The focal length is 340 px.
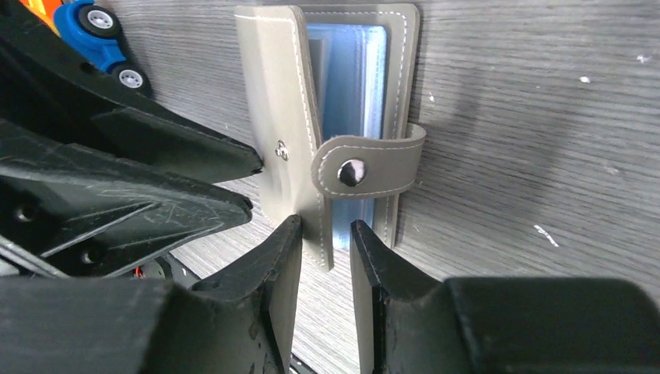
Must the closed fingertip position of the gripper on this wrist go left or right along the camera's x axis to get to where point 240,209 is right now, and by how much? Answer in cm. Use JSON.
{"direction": "left", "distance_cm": 3.5}

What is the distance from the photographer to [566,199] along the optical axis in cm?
10.6

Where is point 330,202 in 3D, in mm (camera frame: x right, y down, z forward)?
(-1, 6, 130)

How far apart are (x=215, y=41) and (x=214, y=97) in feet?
0.111

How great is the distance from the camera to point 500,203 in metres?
0.120

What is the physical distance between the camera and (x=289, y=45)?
115 mm

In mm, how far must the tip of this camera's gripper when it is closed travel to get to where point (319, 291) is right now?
80

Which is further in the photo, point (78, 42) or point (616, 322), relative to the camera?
point (78, 42)

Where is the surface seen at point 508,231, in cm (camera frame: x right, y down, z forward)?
(6.4, 1.5, 12.1)

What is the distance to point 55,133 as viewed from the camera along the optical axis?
5.73 inches

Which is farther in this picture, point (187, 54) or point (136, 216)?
point (187, 54)

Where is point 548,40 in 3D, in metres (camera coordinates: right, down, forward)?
(0.061, -0.042, 0.094)

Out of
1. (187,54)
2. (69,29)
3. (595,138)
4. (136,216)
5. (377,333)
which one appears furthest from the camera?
(69,29)

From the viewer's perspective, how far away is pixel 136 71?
0.251 m

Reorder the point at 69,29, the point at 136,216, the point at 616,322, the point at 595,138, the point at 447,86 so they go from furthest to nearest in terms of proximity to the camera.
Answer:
the point at 69,29, the point at 136,216, the point at 447,86, the point at 595,138, the point at 616,322

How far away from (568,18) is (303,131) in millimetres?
85

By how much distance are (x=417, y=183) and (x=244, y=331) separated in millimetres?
101

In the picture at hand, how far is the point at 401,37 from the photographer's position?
0.387 ft

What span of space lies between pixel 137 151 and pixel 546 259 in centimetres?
17.3

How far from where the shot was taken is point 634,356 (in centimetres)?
3.0

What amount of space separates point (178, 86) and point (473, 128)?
20.0 cm

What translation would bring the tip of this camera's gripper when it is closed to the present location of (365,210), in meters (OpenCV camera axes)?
(0.018, -0.007, 0.003)

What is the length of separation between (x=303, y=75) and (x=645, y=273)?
0.122 meters

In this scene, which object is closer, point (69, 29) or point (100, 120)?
point (100, 120)

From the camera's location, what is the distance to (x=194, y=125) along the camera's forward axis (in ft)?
0.494

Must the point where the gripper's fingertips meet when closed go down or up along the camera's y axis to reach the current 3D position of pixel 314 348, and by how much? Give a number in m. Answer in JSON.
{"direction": "down", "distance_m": 0.099}

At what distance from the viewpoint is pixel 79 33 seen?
0.237 m
